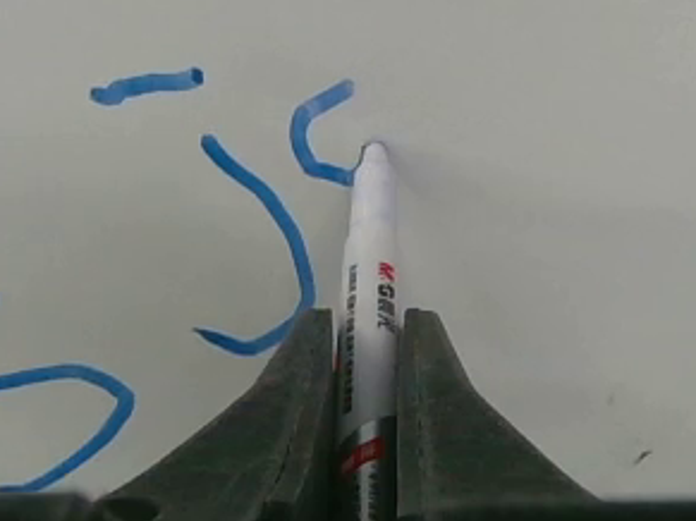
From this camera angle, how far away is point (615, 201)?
0.687ft

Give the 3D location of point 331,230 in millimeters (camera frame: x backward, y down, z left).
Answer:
(-198, -6, 3)

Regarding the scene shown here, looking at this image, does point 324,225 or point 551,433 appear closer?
point 324,225

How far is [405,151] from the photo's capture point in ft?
0.631

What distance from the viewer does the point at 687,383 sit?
243 mm

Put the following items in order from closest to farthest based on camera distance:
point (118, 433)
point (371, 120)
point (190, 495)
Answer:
1. point (190, 495)
2. point (371, 120)
3. point (118, 433)

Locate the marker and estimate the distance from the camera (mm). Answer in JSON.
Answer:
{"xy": [367, 259], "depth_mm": 155}

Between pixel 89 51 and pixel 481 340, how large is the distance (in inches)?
4.28

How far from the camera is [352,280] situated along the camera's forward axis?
5.95 inches

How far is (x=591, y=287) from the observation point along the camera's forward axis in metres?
0.220

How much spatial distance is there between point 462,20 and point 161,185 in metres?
0.067

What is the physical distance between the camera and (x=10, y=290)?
19.0 centimetres

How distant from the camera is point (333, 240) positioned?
0.653 ft

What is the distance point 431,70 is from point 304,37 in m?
0.026

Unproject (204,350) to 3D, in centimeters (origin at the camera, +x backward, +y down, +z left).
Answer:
(-20.6, 1.9, 3.1)

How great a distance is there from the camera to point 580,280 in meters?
0.219

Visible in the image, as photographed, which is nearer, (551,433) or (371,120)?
(371,120)

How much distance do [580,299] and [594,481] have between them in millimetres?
61
